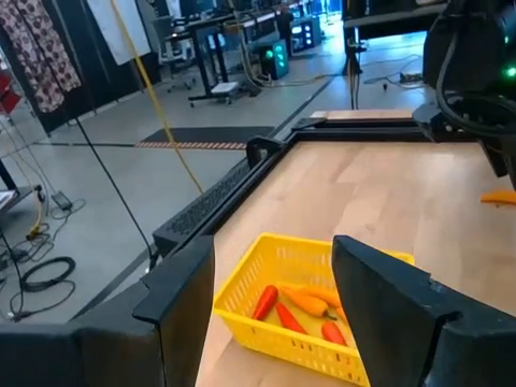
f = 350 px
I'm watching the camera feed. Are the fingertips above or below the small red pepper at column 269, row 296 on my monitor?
above
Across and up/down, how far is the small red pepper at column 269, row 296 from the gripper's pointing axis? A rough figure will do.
2 cm to the right / 16 cm down
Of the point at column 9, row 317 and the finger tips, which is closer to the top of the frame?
the finger tips
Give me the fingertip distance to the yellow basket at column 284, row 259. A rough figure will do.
26 cm
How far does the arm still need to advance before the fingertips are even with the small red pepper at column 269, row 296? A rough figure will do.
20 cm
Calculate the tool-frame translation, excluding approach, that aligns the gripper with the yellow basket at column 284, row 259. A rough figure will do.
3 cm to the right / 13 cm down
